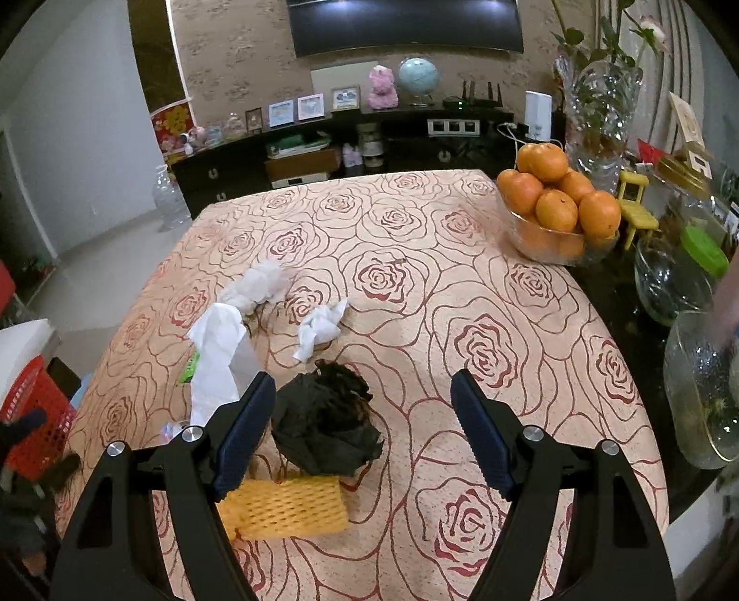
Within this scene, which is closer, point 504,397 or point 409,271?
point 504,397

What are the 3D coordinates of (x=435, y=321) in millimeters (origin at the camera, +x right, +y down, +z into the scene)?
(64, 20, 278)

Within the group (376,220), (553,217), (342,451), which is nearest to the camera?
(342,451)

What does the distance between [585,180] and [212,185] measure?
152.5cm

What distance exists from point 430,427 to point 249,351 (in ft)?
0.492

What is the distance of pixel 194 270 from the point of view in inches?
15.78

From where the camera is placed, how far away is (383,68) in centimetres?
95.8

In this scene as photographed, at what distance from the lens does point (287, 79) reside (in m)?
1.258

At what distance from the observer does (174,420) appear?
218 mm

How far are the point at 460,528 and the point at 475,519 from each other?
0.040ft

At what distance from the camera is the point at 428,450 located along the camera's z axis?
18.9 centimetres

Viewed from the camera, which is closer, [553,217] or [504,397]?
[504,397]

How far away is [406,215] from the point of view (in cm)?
43.4

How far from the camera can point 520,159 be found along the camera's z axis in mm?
300

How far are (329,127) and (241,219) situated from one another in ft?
2.965

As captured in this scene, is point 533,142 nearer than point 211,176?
Yes

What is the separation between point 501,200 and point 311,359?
0.926 feet

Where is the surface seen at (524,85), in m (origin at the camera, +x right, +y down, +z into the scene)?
(0.926, -1.277, 1.206)

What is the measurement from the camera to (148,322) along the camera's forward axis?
325 millimetres

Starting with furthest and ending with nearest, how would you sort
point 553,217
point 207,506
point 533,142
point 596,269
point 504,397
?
point 533,142 → point 596,269 → point 553,217 → point 504,397 → point 207,506

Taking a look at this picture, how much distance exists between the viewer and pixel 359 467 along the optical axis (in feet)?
0.554

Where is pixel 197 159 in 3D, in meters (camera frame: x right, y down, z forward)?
(-0.852, -0.707, 1.155)

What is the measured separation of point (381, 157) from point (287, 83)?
724 millimetres
